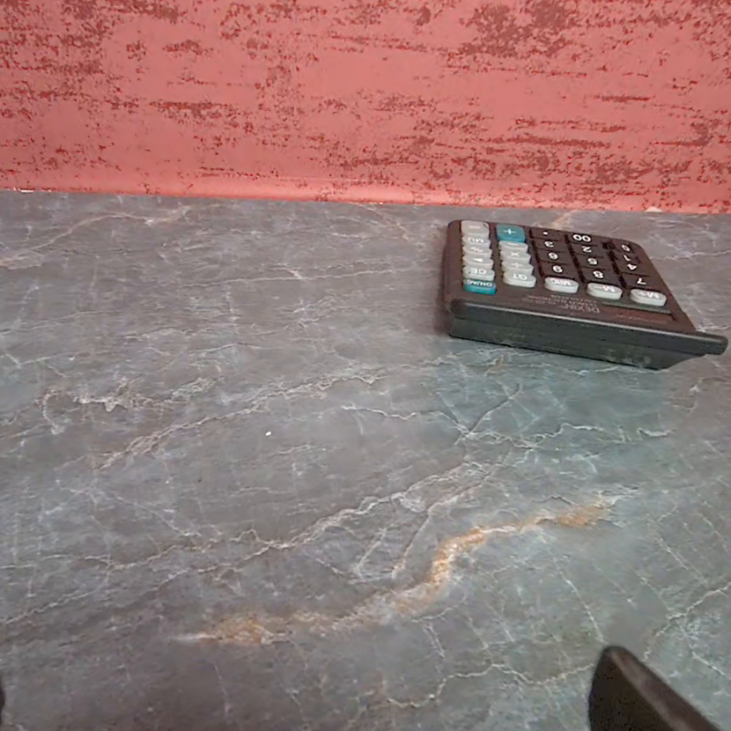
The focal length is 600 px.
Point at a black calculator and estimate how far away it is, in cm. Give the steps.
Pixel: (538, 288)
Edge pixels: (442, 271), (682, 311)
Size in the image = √((682 - 442)² + (311 - 271)²) = 243 px
True size ≈ 12.0 cm
Depth = focal length × true size / size in the image = 600 × 12.0 / 243 = 29.6 cm
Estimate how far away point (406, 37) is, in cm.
39.5
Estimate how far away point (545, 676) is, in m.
0.20
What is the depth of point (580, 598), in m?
0.22
